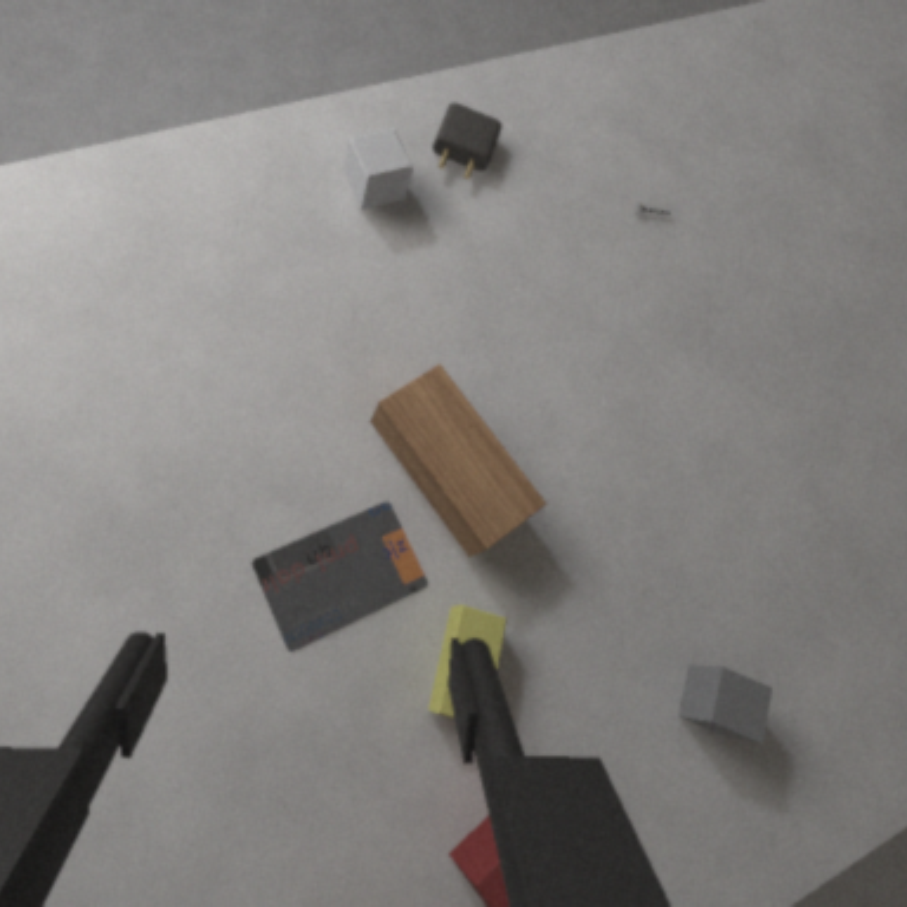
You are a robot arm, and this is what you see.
What is the lateral distance, with direction, from the gripper tips to the plug at [466, 138]? -> 3.3in to the right
Please report the left/right offset of pixel [858, 646] from the gripper. -> 12.3in to the right
Along the gripper's pointing direction, how far is the fingertip plane from the block at [726, 702]? -> ~6.5in
